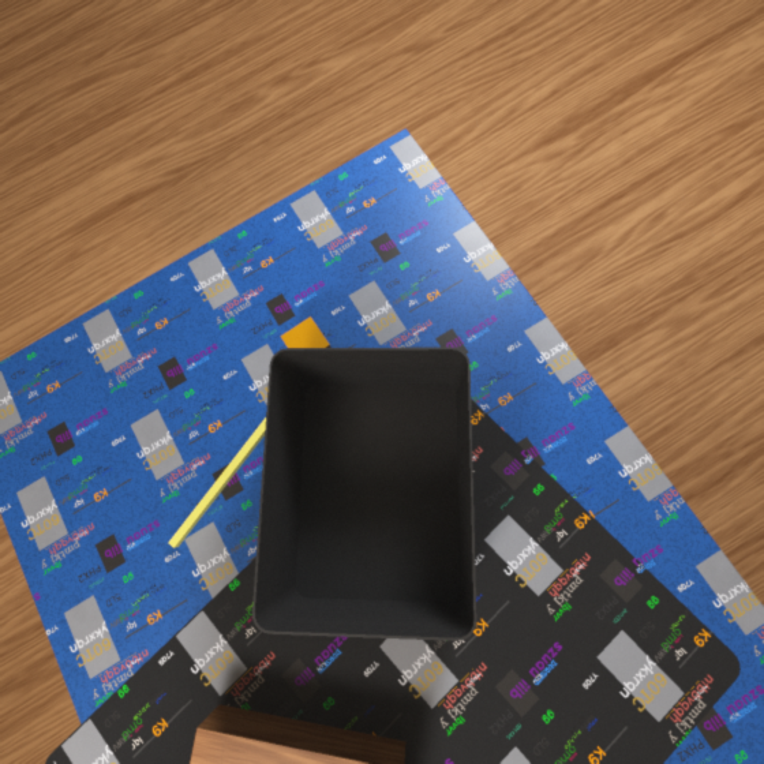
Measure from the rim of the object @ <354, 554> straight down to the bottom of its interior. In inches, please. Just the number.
5.7

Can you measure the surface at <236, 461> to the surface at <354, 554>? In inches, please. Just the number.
6.9

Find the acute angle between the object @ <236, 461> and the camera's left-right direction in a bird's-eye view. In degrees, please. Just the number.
54

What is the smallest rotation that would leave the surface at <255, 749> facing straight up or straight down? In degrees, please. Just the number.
0

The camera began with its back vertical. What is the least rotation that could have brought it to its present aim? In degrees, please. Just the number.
76

